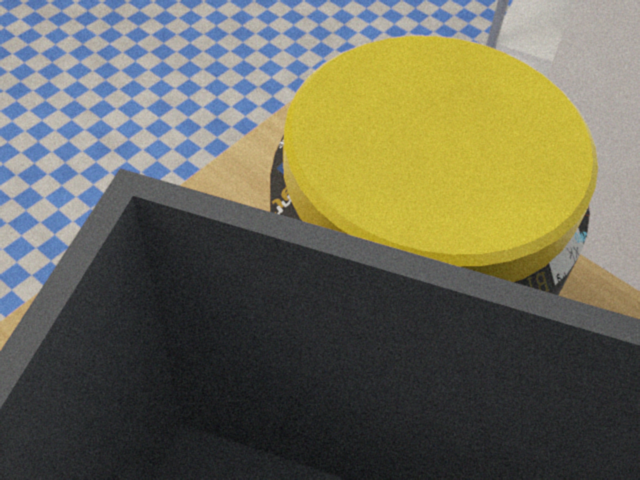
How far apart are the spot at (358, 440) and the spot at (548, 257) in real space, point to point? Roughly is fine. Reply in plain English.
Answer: My estimate is 8 cm.
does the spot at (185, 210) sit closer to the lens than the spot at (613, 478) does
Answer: Yes.
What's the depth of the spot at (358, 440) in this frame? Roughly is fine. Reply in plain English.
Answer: Approximately 23 cm.
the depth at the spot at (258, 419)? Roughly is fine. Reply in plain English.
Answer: Estimated at 24 cm.
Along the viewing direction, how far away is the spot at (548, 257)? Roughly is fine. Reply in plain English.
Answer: 20 cm from the camera.
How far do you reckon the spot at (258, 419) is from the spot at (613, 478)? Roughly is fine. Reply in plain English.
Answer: My estimate is 10 cm.
